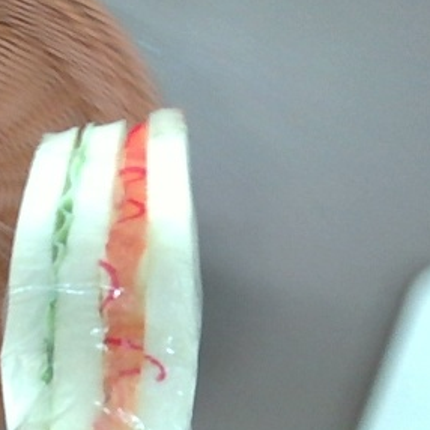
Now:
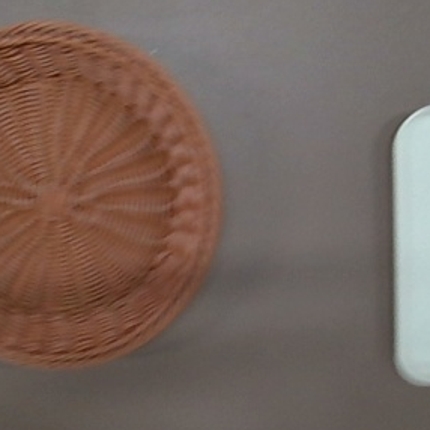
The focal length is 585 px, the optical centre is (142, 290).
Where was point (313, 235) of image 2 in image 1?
[268, 372]
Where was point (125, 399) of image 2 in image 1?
out of view
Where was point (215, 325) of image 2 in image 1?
out of view
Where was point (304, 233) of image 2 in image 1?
[257, 366]
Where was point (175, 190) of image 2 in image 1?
hidden
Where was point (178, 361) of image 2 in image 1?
out of view
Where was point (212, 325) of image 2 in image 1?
out of view
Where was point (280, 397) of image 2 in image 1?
out of view
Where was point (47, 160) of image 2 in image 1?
out of view
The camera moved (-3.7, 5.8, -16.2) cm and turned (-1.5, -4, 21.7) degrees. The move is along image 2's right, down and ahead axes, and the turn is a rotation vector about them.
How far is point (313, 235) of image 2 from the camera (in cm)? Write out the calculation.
Same point in image 1: (268, 372)
Lens distortion: small
Without the rotation = (268, 372) rotated by (1.5, 4, -21.7) degrees = (329, 297)
Parallax in y = 297 - 235 = 62 px
Pixels from centre = 297 - 290 = 7 px
Depth = (focal length * move down - pixels from centre * move ahead) / parallax = (585 * 5.8 - 7 * (-16.2)) / 62 = (3393 - (-113.4)) / 62 = 3506.4 / 62 = 56.6 cm
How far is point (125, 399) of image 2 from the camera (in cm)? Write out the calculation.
Same point in image 1: out of view, so can't triangulate
Depth ≈ 60.1 cm
